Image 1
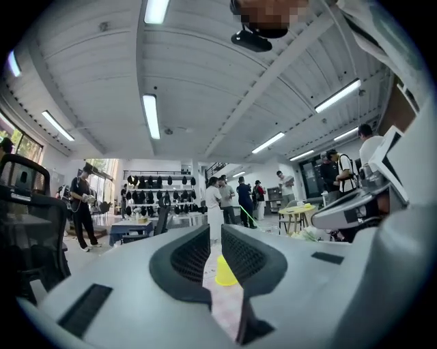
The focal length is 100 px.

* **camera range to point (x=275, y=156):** 15.0ft.
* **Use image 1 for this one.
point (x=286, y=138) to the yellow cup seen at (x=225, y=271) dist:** 14.4ft.
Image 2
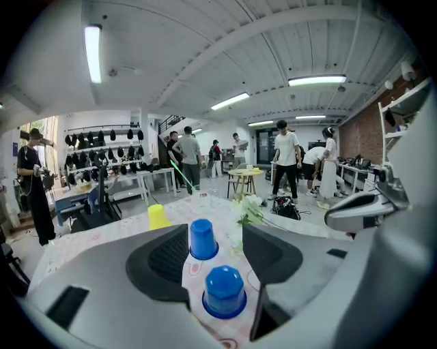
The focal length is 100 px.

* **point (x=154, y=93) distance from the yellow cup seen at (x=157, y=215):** 11.5ft.
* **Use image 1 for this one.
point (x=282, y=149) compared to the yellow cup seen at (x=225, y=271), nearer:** The yellow cup seen at (x=225, y=271).
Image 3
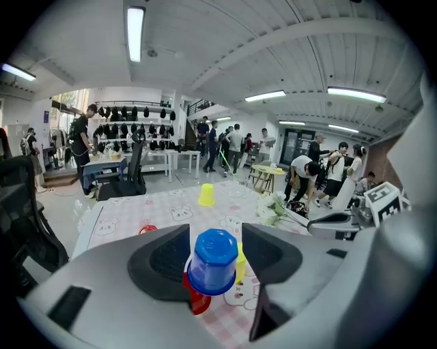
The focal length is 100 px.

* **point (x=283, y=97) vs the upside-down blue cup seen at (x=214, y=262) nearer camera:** The upside-down blue cup seen at (x=214, y=262).
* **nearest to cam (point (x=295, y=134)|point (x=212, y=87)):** Point (x=212, y=87).
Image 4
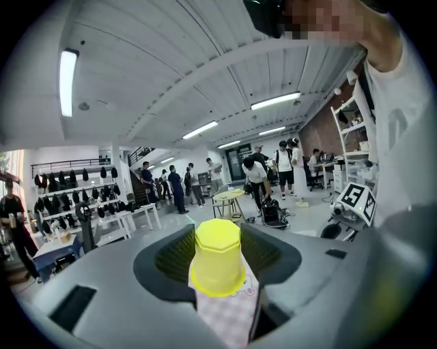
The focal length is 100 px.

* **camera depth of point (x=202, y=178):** 17.4ft.
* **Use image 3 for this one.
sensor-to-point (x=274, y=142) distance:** 10.6ft.
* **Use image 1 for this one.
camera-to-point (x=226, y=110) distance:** 6.8ft.
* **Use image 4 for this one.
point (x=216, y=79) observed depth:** 5.2ft.
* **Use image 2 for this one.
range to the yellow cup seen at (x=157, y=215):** 0.9ft.
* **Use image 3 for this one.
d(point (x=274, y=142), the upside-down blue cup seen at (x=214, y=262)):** 12.8ft.
